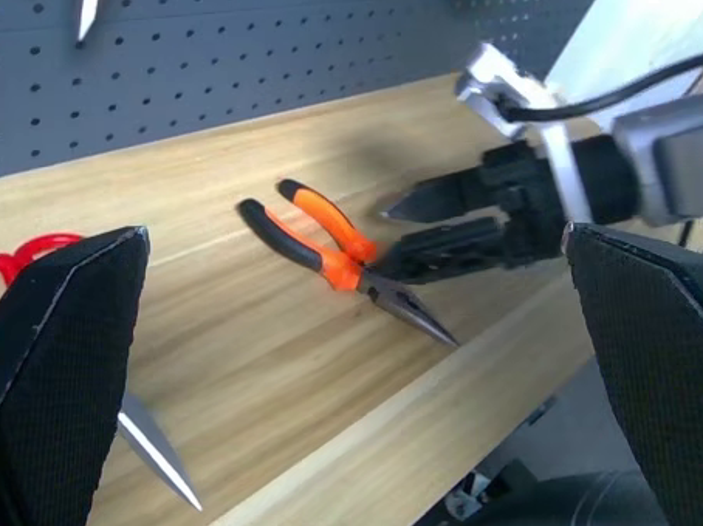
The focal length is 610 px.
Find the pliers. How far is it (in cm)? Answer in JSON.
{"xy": [349, 269], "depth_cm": 39.0}
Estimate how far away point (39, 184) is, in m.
0.388
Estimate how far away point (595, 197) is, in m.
0.311
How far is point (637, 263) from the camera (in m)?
0.083
